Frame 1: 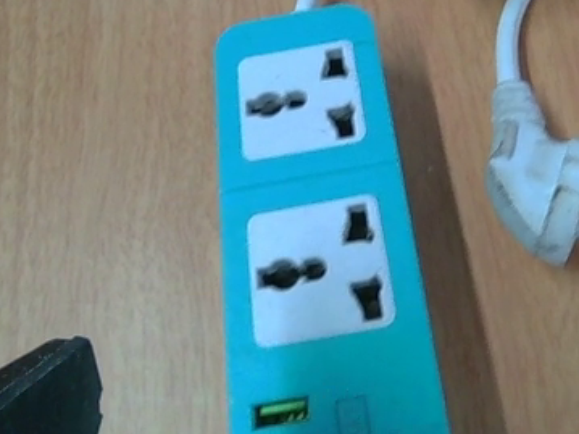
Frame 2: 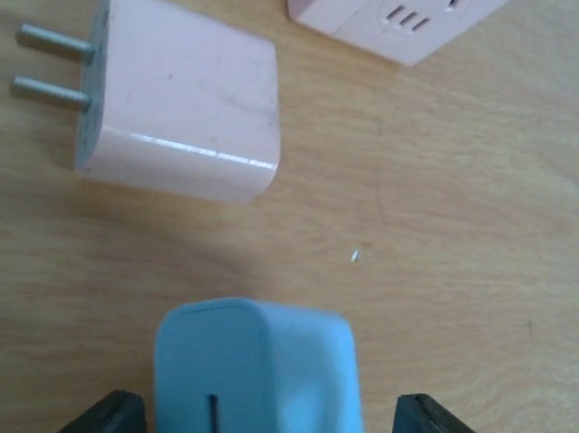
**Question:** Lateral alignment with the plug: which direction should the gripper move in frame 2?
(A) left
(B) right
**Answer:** A

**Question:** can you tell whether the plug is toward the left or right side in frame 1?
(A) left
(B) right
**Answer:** B

